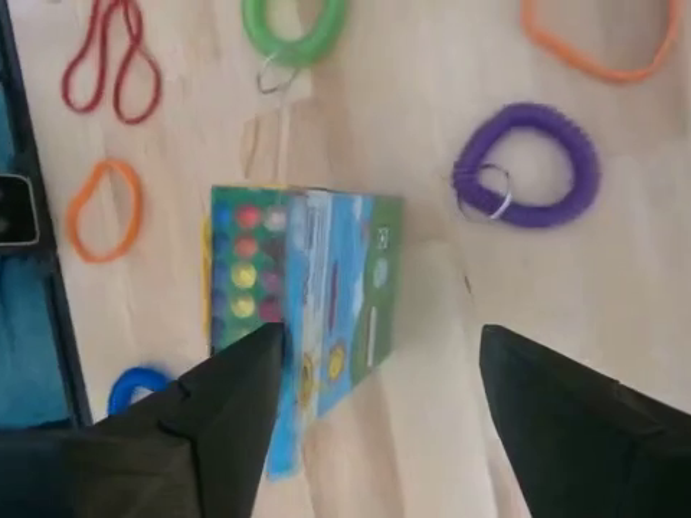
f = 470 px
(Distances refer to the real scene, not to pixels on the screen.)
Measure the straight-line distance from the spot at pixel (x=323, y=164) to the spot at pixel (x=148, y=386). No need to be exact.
Somewhere around 16 centimeters.
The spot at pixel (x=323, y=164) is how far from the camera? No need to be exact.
Looks like 22 centimeters.
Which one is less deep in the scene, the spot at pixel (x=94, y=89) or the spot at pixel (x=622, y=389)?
The spot at pixel (x=622, y=389) is closer to the camera.
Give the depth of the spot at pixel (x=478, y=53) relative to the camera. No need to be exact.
It's 19 centimeters away.
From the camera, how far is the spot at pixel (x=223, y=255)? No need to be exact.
13 centimeters or so.
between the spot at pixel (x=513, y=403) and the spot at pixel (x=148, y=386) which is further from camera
The spot at pixel (x=148, y=386) lies farther out.
